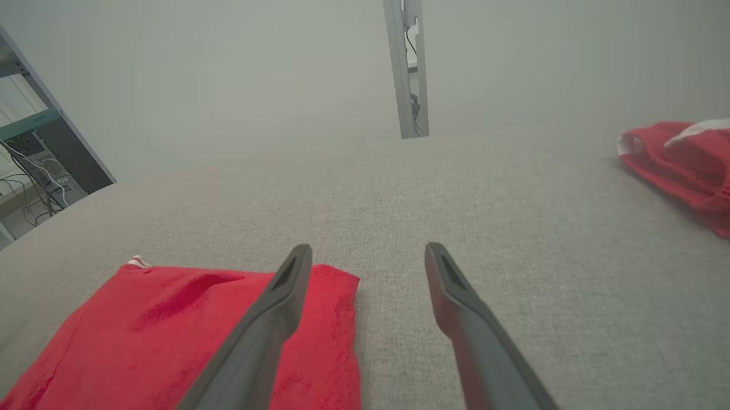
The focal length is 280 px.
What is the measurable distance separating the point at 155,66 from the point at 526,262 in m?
0.895

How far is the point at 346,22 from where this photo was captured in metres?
0.571

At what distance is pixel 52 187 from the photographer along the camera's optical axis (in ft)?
3.516

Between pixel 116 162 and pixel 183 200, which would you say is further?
pixel 116 162

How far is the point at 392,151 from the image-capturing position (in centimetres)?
37.4

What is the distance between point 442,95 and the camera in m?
0.633

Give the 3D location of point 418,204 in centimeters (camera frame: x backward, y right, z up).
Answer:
(-25.8, 4.9, 2.2)

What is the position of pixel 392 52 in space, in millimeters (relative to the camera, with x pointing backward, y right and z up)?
(-592, 58, 372)

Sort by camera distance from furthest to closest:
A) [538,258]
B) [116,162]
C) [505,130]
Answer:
[116,162], [505,130], [538,258]

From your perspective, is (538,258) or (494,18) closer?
(538,258)

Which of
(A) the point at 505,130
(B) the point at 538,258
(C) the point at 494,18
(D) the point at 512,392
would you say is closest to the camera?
(D) the point at 512,392

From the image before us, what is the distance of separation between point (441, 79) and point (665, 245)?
553 mm

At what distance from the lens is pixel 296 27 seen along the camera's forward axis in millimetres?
589

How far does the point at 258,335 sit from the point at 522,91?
71.4 centimetres

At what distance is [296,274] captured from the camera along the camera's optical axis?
90 millimetres

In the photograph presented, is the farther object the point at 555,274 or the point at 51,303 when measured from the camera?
the point at 51,303

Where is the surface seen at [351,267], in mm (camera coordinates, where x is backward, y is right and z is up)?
(-208, -10, -29)

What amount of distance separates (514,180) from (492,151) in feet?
0.232

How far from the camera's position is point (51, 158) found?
1.044 m

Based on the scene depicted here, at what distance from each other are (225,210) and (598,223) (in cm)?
35.5

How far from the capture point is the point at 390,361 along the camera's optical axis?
0.502 ft

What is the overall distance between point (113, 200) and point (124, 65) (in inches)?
18.49

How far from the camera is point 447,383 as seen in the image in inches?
5.48
